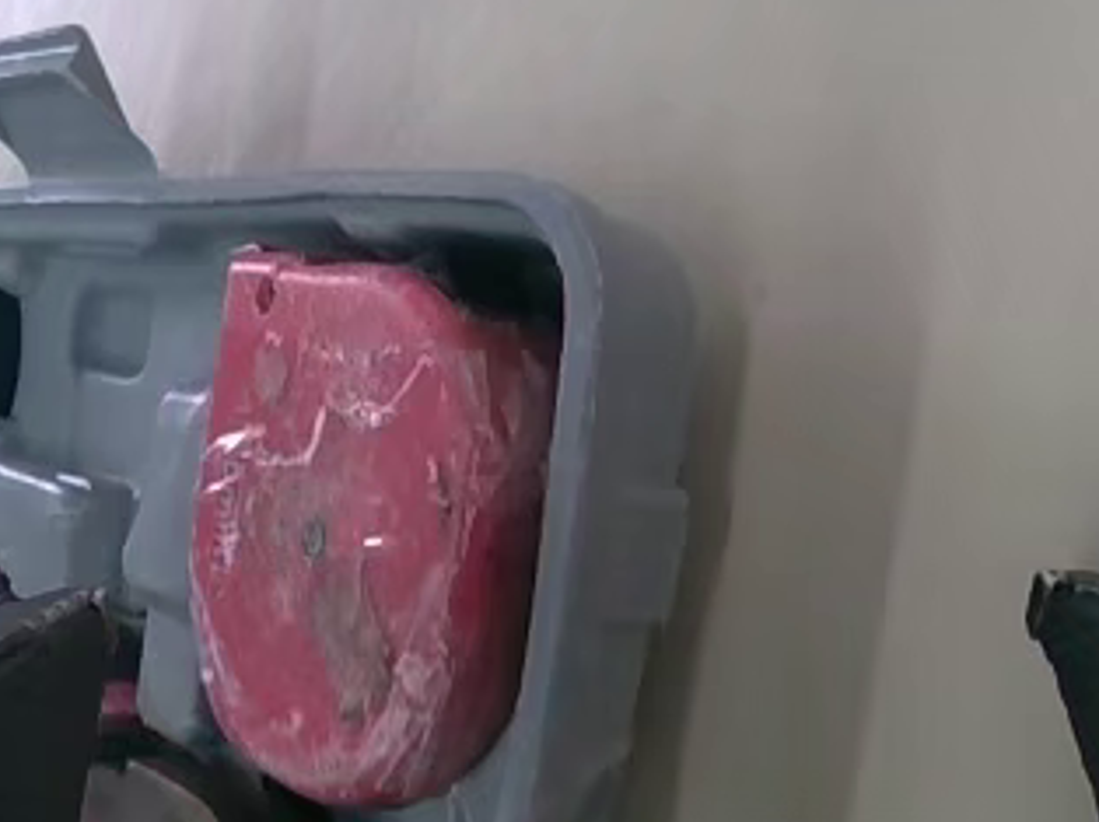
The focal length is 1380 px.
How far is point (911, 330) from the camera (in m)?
0.118
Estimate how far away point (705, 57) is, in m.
0.137
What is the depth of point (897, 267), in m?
0.120
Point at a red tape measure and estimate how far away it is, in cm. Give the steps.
Pixel: (372, 529)
Opposite edges: (329, 806), (395, 264)
Size in pixels = sqrt((395 - 329)**2 + (806 - 264)**2) = 546 px
True size ~ 5.6 cm
Depth = focal length * true size / size in pixels = 1380 * 5.6 / 546 = 14.2 cm
